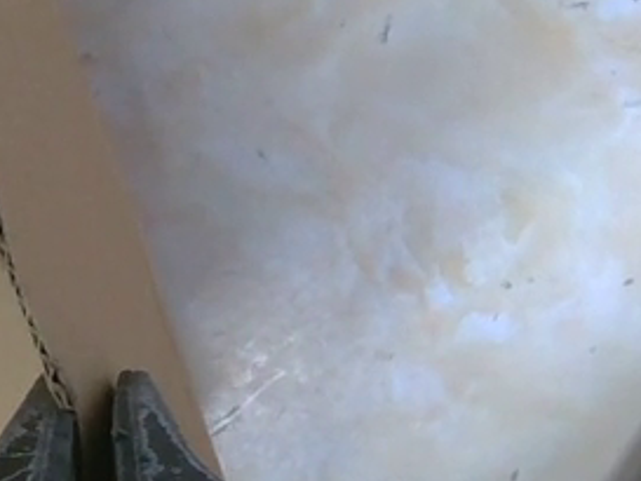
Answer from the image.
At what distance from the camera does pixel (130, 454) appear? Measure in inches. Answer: 4.3 in
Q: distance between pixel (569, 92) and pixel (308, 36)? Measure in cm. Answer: 6.2 cm
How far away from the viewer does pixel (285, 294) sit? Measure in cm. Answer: 24.6 cm
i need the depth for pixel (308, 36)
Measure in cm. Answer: 23.7 cm
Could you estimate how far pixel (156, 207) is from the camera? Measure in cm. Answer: 23.7 cm
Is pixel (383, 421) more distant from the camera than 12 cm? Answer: Yep
